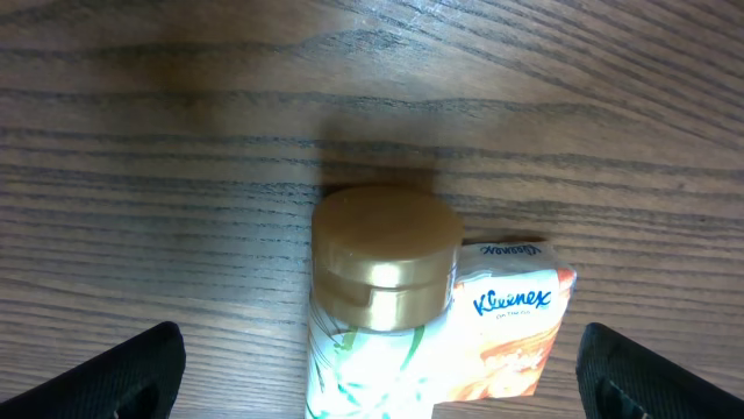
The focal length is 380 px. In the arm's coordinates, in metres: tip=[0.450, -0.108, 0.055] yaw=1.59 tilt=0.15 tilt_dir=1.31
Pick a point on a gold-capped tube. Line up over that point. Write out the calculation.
Gold-capped tube: pixel (384, 250)
Where the gripper would land: (363, 305)
Gap right in the image ~ 0.006 m
Gap up in the image ~ 0.016 m
Image right, in the arm's axes = (cos(yaw), sin(yaw)) = (cos(1.59), sin(1.59)) = (-0.019, 1.000)
Image up, in the arm's axes = (-sin(yaw), cos(yaw)) = (-1.000, -0.019)
Move = gap right * image right + gap up * image up = 0.006 * (-0.019, 1.000) + 0.016 * (-1.000, -0.019) = (-0.016, 0.006) m
New position = tip + move = (0.450, -0.108) + (-0.016, 0.006) = (0.434, -0.102) m
Distance to move = sqrt((-0.016)**2 + 0.006**2) = 0.017 m
Lined up before the move (within 0.02 m)? 0.017 < 0.02, so yes
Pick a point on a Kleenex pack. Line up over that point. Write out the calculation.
Kleenex pack: pixel (506, 326)
Where the gripper would land: (363, 305)
Gap right in the image ~ 0.058 m
Gap up in the image ~ -0.034 m
Image right, in the arm's axes = (cos(yaw), sin(yaw)) = (cos(1.59), sin(1.59)) = (-0.019, 1.000)
Image up, in the arm's axes = (-sin(yaw), cos(yaw)) = (-1.000, -0.019)
Move = gap right * image right + gap up * image up = 0.058 * (-0.019, 1.000) + (-0.034) * (-1.000, -0.019) = (0.033, 0.059) m
New position = tip + move = (0.450, -0.108) + (0.033, 0.059) = (0.483, -0.049) m
Distance to move = sqrt(0.033**2 + 0.059**2) = 0.068 m
Lined up before the move (within 0.02 m)? 0.068 >= 0.02, so no
